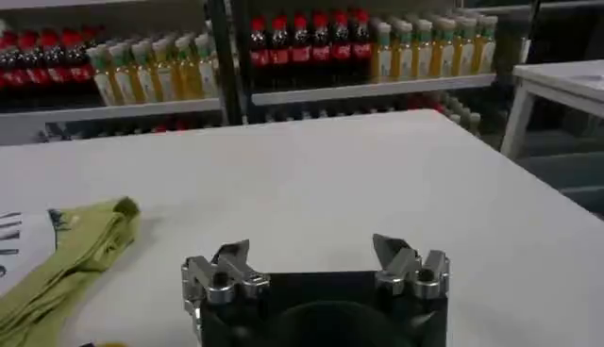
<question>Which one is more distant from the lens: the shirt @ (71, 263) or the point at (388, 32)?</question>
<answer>the point at (388, 32)</answer>
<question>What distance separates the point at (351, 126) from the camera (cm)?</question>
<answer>around 62.1 cm</answer>
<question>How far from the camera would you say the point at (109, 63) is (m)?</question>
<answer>around 1.088 m</answer>
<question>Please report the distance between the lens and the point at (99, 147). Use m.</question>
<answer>around 0.604 m</answer>
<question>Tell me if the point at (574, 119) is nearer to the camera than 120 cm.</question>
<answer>nope</answer>
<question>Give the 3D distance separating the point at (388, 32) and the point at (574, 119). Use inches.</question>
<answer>around 72.8 in</answer>
